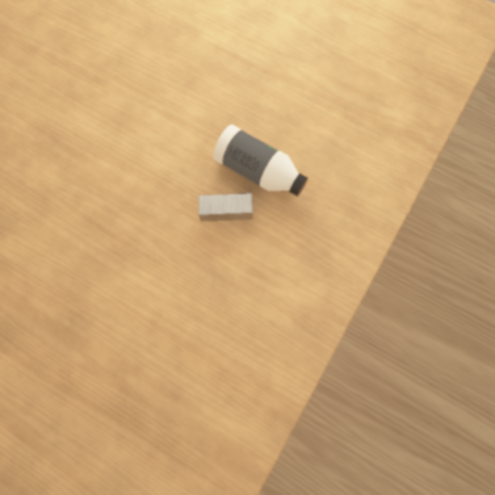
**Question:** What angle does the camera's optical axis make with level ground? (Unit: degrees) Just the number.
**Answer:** 73

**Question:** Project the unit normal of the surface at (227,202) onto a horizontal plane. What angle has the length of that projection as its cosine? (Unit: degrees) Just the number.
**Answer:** 90

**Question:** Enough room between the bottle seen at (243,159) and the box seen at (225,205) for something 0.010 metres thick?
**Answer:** yep

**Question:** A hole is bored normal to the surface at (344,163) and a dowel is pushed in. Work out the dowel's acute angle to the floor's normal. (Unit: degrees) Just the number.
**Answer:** 0

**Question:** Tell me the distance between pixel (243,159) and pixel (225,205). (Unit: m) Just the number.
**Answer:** 0.066

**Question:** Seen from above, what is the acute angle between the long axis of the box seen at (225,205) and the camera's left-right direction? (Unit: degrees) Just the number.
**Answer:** 2

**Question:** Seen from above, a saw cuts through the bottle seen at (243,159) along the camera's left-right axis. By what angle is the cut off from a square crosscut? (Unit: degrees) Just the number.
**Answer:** 57

